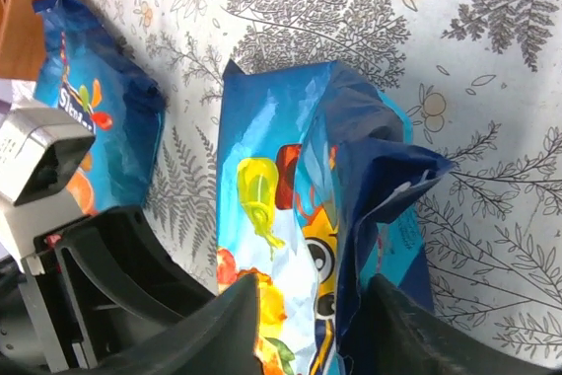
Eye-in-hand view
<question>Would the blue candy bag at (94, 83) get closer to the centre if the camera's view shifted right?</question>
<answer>no</answer>
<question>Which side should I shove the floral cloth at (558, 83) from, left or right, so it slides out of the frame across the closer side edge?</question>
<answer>left</answer>
